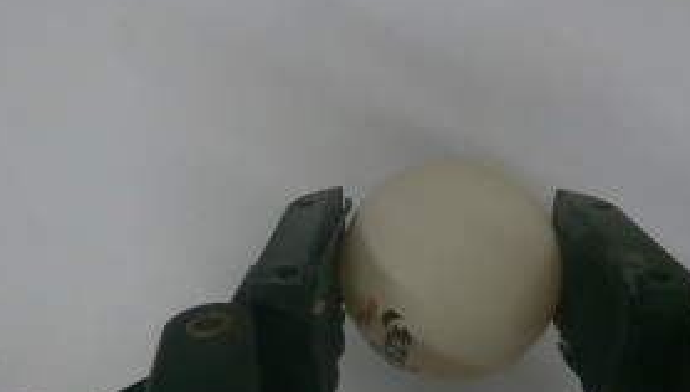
depth of the cream ping-pong ball at (450, 274)
(A) 17 centimetres
(B) 4 centimetres
(C) 8 centimetres
(D) 2 centimetres
Answer:
(C)
Where along the depth axis is the point at (641, 157), counting from the camera?
(A) 28 centimetres
(B) 9 centimetres
(C) 16 centimetres
Answer:
(C)
dist the point at (274, 142) to the cream ping-pong ball at (450, 274)?
(A) 15 centimetres
(B) 6 centimetres
(C) 10 centimetres
(D) 23 centimetres
Answer:
(C)
